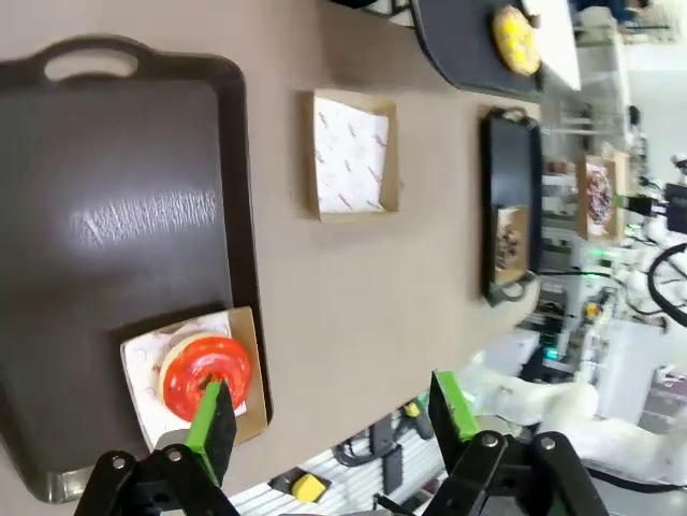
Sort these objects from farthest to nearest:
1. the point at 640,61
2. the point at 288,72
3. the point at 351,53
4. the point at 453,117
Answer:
the point at 640,61 > the point at 453,117 > the point at 351,53 > the point at 288,72

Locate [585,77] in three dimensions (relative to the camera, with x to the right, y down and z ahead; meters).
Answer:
(2.288, -1.740, 2.863)

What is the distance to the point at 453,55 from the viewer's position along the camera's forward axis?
0.347m

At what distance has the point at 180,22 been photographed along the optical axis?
0.971 feet

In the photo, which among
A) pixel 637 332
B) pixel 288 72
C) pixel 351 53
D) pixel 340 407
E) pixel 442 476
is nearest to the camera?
pixel 288 72

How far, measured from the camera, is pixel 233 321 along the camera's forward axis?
35.7 cm

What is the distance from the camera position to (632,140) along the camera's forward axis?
2.651 meters

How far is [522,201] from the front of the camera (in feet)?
2.660

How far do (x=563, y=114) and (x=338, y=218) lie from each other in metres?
3.720

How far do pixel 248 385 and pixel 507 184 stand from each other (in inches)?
25.35

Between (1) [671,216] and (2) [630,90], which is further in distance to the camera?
(2) [630,90]

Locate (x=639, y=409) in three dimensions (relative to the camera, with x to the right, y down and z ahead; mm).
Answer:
(2081, 1022, 2019)

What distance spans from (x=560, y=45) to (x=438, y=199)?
3.333 ft

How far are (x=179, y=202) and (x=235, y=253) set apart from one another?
2.92 inches

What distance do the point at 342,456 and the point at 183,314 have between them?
0.564 m

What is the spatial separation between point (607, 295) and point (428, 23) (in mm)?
2602

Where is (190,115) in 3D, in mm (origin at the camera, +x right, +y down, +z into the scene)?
(-140, -136, 323)

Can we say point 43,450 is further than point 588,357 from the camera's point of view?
No

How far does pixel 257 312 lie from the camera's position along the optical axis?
0.378 meters

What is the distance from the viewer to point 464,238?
666 mm

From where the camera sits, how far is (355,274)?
49.9cm

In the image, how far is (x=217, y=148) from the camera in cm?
34.7

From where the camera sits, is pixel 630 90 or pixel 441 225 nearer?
pixel 441 225
